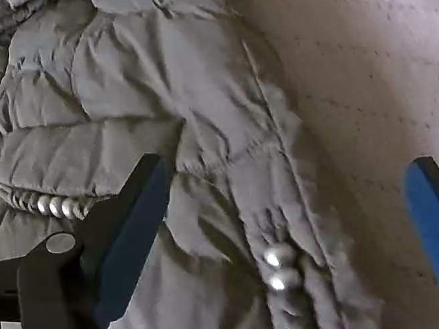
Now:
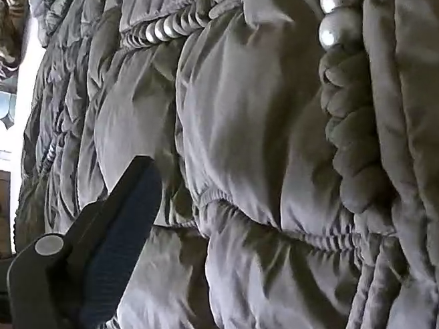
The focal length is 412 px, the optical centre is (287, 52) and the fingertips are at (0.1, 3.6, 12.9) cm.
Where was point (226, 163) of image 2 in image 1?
out of view
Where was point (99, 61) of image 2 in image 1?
out of view
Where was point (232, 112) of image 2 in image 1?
[186, 319]
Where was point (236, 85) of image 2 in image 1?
[187, 301]
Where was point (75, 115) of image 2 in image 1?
out of view
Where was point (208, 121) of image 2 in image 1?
[152, 319]
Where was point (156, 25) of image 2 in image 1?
[50, 200]
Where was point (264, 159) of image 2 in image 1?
out of view
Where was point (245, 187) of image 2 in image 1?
out of view
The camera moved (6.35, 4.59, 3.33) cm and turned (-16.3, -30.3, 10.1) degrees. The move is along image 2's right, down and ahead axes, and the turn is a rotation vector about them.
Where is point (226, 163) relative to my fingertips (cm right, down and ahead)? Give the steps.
Match in image 1: out of view, so can't triangulate
Depth ~ 11.6 cm
Right of the camera = (x - centre x) * depth / focal length = (226 - 287) * 11.6 / 412 = -1.7 cm
Down from the camera = (y - centre y) * depth / focal length = (163 - 52) * 11.6 / 412 = 3.1 cm
Offset = (right, down, depth) - fingertips = (-1.7, 3.1, 11.6) - (0.1, 3.6, 12.9) = (-1.8, -0.5, -1.3) cm
Would the fingertips close on that exact spot? yes
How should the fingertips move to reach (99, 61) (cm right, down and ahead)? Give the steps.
Match in image 1: out of view, so can't triangulate
Depth ~ 26.1 cm
Right of the camera ~ -12.9 cm
Down from the camera ~ 0.6 cm
Offset = (right, down, depth) - fingertips = (-12.9, 0.6, 26.1) - (0.1, 3.6, 12.9) = (-13.0, -3.0, 13.2) cm
Would the fingertips close on that exact spot? no
